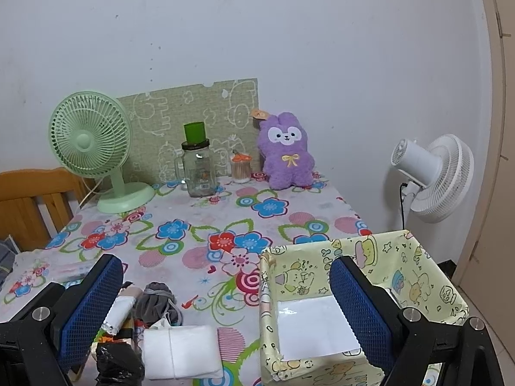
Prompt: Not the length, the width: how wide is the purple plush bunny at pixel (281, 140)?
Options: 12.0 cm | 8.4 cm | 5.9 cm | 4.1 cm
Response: 12.0 cm

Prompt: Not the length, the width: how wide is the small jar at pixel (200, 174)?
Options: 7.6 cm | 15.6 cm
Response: 7.6 cm

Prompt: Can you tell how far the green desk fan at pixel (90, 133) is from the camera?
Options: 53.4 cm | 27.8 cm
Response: 53.4 cm

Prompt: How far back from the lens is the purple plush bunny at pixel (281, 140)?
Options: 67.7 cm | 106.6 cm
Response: 67.7 cm

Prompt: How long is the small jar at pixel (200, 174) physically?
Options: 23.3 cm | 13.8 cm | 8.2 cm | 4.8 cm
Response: 13.8 cm

